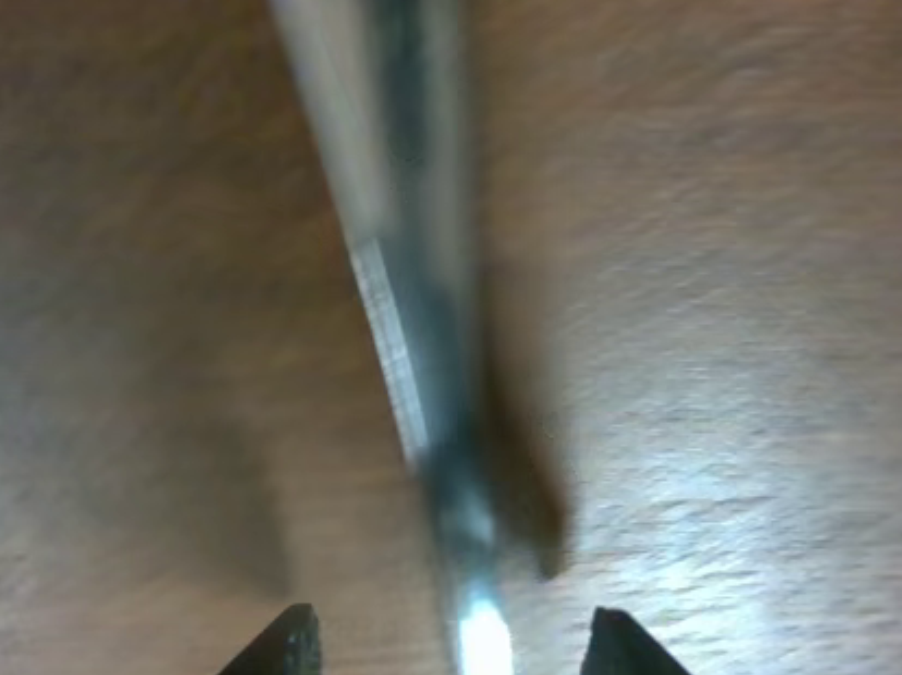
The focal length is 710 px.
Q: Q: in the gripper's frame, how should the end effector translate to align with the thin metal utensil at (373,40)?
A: 0.8 cm left; 7.3 cm up
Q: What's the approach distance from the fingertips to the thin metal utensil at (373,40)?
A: 0.9 cm
